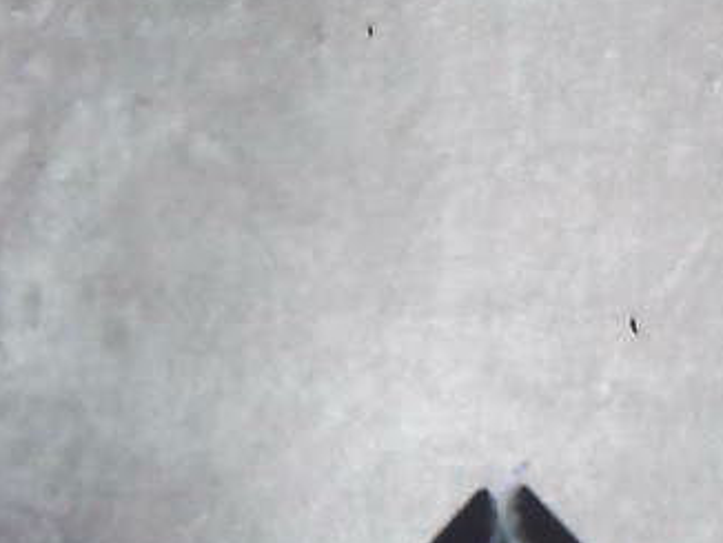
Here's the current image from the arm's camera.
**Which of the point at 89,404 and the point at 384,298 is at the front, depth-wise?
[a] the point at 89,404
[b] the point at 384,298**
b

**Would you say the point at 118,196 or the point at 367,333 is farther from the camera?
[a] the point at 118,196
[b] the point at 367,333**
a

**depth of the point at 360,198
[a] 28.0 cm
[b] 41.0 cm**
b

